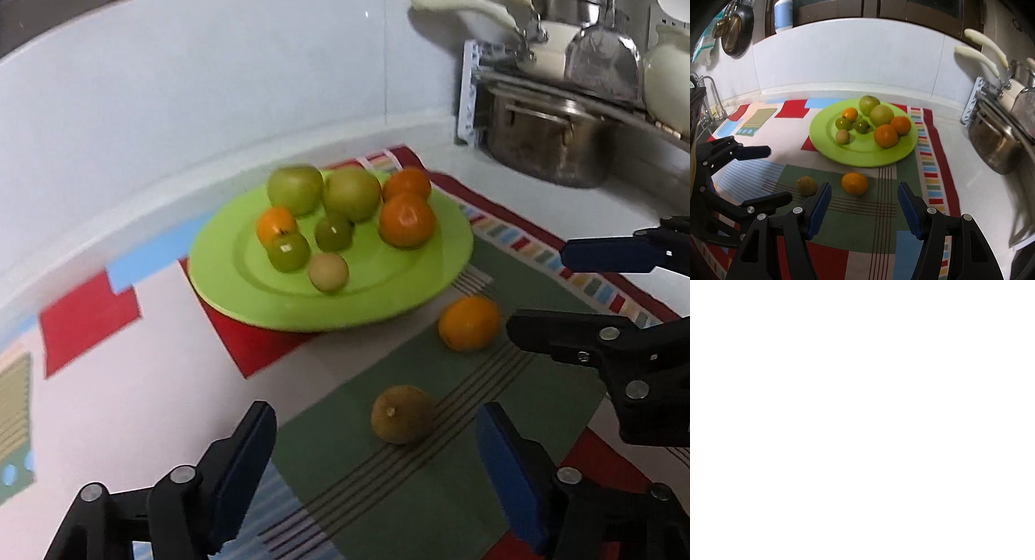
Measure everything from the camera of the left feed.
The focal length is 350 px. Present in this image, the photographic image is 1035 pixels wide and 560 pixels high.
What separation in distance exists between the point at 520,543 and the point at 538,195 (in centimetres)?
36.1

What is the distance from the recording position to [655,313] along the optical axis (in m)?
0.194

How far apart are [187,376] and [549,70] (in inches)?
19.09

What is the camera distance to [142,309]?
0.239m

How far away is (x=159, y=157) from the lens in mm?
275

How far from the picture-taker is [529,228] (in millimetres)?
287

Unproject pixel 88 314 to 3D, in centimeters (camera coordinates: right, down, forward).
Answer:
(-22.0, 2.2, 23.3)

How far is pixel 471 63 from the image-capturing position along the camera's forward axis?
1.252 ft

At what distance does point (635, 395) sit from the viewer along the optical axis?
0.063 metres

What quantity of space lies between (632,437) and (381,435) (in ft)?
0.341

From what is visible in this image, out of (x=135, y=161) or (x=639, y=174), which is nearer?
(x=135, y=161)

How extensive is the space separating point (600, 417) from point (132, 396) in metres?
0.276

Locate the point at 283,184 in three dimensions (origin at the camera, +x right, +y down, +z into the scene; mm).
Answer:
(-53, -81, 284)

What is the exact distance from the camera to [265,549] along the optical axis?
111mm

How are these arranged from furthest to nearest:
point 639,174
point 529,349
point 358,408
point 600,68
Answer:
point 639,174, point 600,68, point 358,408, point 529,349

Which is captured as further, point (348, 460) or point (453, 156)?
point (453, 156)

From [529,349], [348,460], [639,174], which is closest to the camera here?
[529,349]

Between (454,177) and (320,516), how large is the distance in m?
0.348

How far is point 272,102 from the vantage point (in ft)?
1.036

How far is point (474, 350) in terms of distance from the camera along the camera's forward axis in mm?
176

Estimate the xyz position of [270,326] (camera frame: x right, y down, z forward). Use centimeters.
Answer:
(-4.1, 2.5, 18.7)

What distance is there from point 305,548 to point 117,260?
28.4 cm
